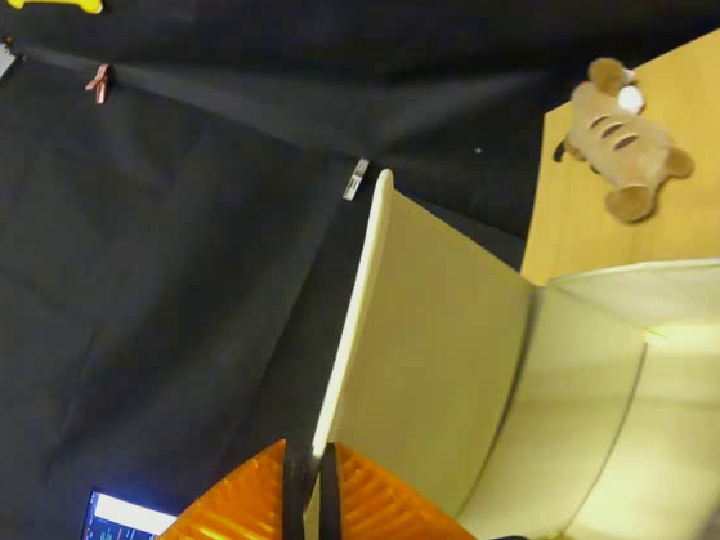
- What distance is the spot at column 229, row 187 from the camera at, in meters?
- 0.91 meters
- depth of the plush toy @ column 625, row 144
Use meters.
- 0.39 meters
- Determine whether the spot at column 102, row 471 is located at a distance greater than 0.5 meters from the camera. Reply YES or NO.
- YES
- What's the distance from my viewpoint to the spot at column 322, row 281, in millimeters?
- 920 millimeters
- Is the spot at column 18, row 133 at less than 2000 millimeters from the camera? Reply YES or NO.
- YES
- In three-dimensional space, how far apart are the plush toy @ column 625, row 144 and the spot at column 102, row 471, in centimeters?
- 122 centimeters
